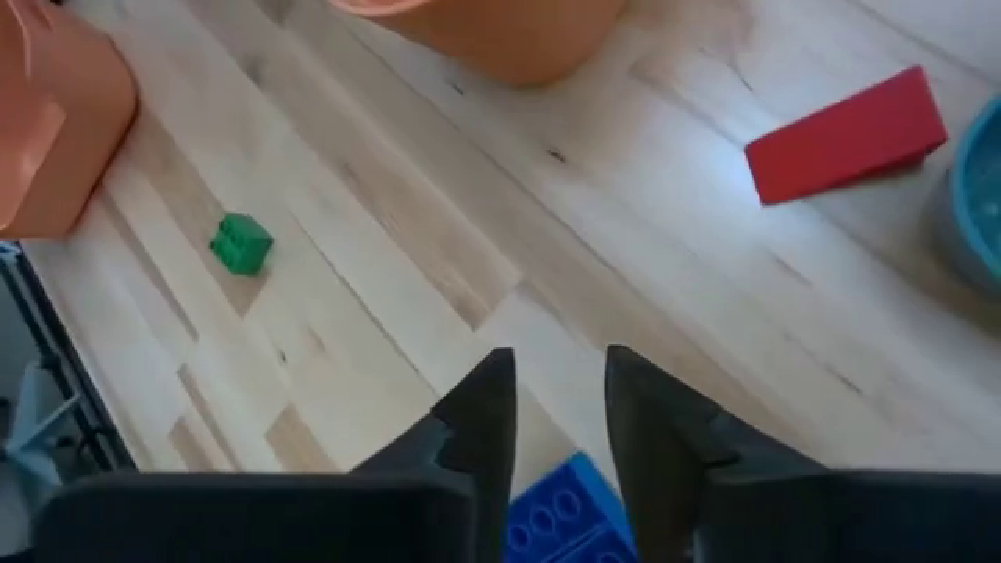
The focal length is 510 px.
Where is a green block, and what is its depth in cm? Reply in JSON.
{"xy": [241, 243], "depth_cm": 34.3}
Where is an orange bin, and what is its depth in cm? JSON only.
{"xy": [68, 86], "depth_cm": 38.2}
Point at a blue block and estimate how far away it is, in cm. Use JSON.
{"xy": [568, 509], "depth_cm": 23.6}
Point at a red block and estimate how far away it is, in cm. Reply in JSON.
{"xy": [878, 132], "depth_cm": 18.8}
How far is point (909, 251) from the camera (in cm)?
19.7
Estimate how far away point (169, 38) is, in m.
0.41
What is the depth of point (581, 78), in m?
0.26
